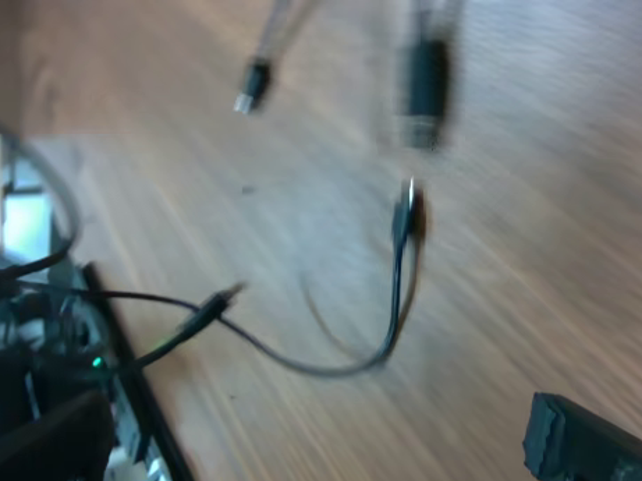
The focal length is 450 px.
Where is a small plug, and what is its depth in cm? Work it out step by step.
Pixel: (255, 85)
Endpoints: (244, 114), (265, 59)
Size in the image = √((265 - 244)² + (114 - 59)²) = 59 px
True size ≈ 3.4 cm
Depth = focal length × true size / size in the image = 450 × 3.4 / 59 = 25.9 cm
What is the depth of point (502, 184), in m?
0.161
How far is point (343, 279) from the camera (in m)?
0.228
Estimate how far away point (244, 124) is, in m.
0.275
